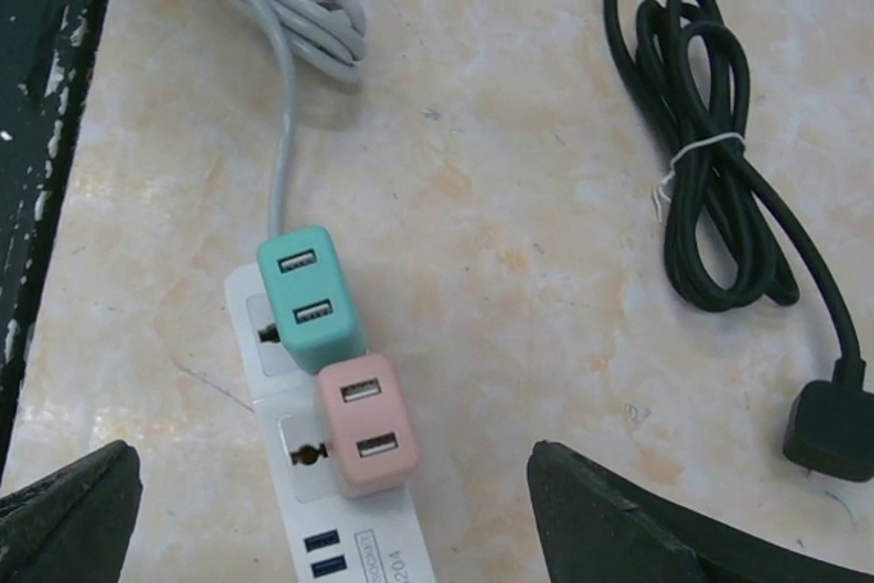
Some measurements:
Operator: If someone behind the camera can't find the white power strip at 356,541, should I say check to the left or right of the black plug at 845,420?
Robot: left
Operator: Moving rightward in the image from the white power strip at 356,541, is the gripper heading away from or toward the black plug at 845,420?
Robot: toward
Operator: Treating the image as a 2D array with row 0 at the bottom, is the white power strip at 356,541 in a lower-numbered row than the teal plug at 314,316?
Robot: yes
